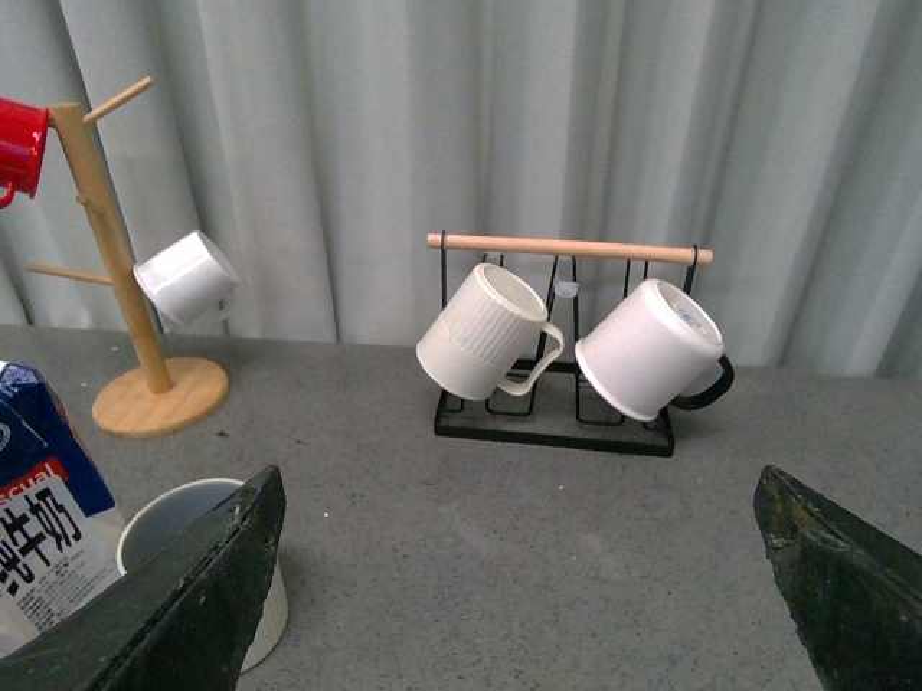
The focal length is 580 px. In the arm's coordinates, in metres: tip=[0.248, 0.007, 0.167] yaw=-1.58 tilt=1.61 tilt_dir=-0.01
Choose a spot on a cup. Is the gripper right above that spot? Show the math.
Cup: at (494, 317)
Spot straight below the gripper: below the picture
Offset right in the picture ~ 0.013 m
Offset up in the picture ~ 0.344 m
Picture right, in the arm's axes = (cos(yaw), sin(yaw)) = (cos(-1.58), sin(-1.58)) = (-0.009, -1.000)
Picture up, in the arm's axes = (-sin(yaw), cos(yaw)) = (1.000, -0.009)
Move = offset right * picture right + offset up * picture up = 0.013 * (-0.009, -1.000) + 0.344 * (1.000, -0.009) = (0.344, -0.016) m
New position = tip + move = (0.248, 0.007) + (0.344, -0.016) = (0.592, -0.009) m
Distance to move = sqrt(0.344**2 + (-0.016)**2) = 0.344 m
Lined up (within 0.02 m)? 0.344 >= 0.02, so no
